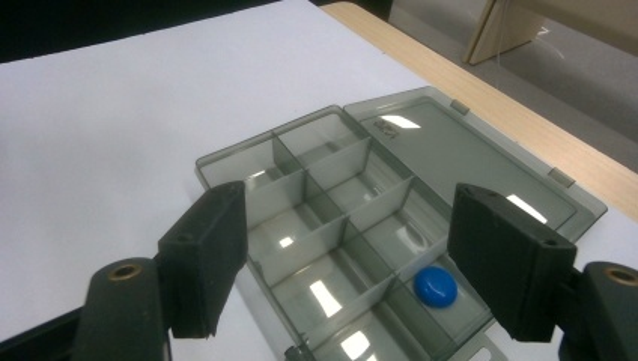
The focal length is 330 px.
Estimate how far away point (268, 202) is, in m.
0.237
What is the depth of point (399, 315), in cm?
20.5
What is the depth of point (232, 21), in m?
0.460
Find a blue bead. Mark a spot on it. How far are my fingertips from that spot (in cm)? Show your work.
Where the fingertips would meet: pixel (344, 205), depth ≈ 11.2 cm
Blue bead: pixel (435, 283), depth ≈ 21.8 cm
Ahead = object depth - fingertip depth = 21.8 - 11.2 = 10.6 cm
Right of the fingertips ≈ 7.0 cm
Down from the fingertips ≈ 6.0 cm
Total distance = sqrt(ahead^2 + right^2 + down^2) = sqrt(10.6^2 + 7.0^2 + 6.0^2) = 14.0 cm
